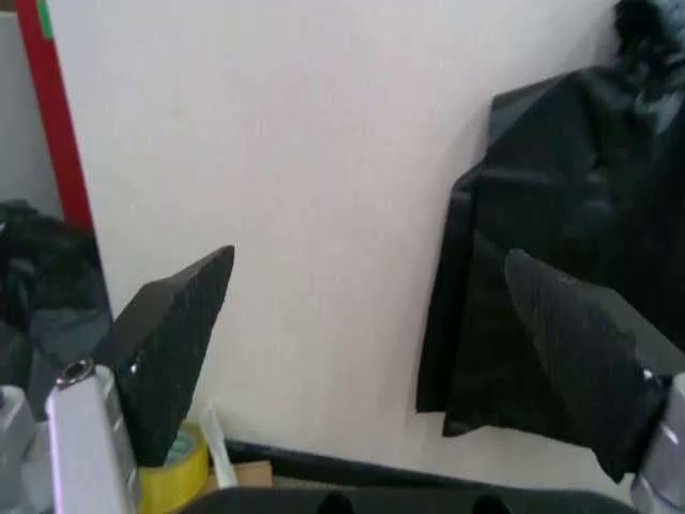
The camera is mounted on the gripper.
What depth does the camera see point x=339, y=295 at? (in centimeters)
around 46.1cm
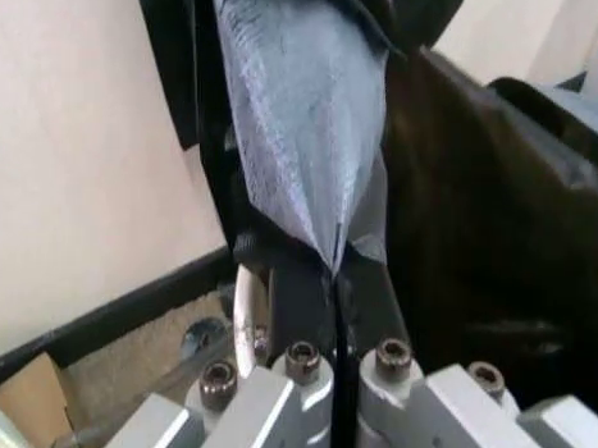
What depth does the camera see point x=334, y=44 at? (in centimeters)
around 12.4cm
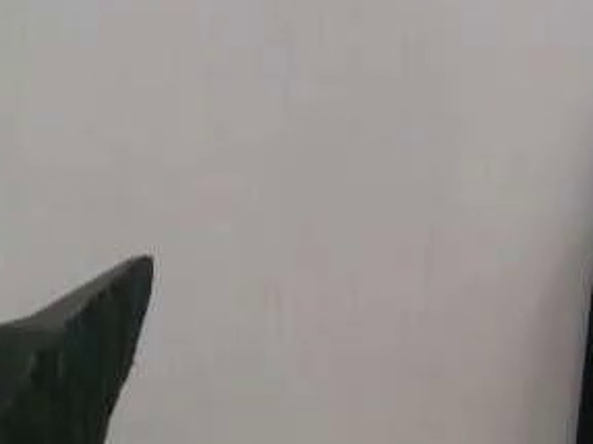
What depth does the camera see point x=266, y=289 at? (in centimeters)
around 46.2cm
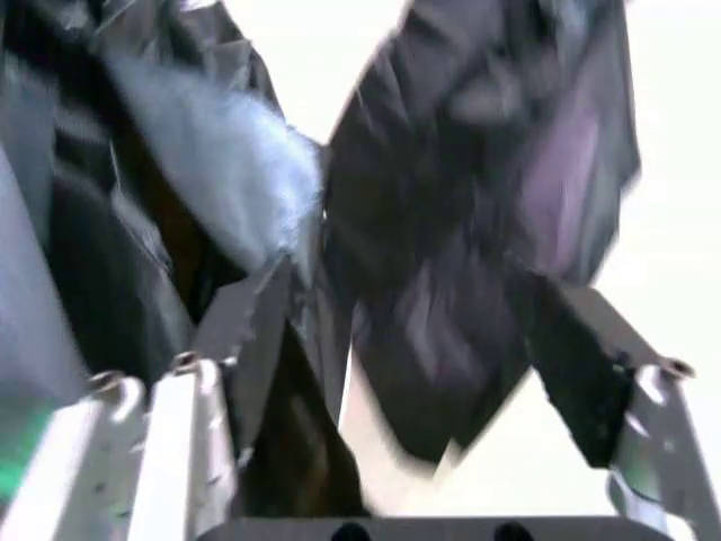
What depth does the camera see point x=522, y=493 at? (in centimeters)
around 44.9cm
